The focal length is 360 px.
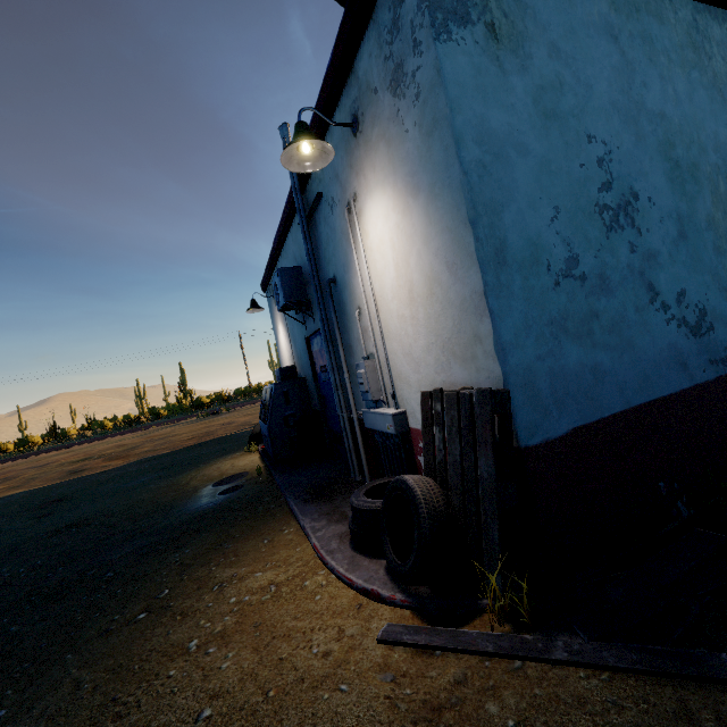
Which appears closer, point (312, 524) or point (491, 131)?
point (491, 131)

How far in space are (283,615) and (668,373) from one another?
3232 mm

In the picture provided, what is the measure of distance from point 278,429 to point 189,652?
465 centimetres

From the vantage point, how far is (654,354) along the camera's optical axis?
8.55ft

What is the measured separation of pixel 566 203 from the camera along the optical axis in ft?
7.91

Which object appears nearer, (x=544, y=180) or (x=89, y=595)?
(x=544, y=180)

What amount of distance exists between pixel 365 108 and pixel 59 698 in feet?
15.3

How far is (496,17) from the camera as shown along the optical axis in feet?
7.61

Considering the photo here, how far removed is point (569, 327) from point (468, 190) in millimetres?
1076

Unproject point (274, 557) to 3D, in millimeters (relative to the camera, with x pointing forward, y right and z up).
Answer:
(3344, -820, -1782)

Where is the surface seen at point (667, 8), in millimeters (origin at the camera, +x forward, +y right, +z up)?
(3000, 2508, 2930)

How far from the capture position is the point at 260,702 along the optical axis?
71.6 inches

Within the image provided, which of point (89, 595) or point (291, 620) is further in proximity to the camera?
point (89, 595)

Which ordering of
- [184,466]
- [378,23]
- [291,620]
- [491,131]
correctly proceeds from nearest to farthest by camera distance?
[491,131] → [291,620] → [378,23] → [184,466]

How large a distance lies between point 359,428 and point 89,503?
785 centimetres

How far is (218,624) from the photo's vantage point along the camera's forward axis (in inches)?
101

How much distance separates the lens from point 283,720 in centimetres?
169

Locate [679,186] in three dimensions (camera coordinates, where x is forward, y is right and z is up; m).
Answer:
(2.87, 2.50, 1.39)

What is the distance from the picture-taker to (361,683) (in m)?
1.79

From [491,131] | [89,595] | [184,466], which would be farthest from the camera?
[184,466]

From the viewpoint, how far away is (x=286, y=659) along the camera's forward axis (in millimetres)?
2062

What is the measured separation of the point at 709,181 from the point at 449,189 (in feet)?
8.20

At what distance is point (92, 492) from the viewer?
9633mm
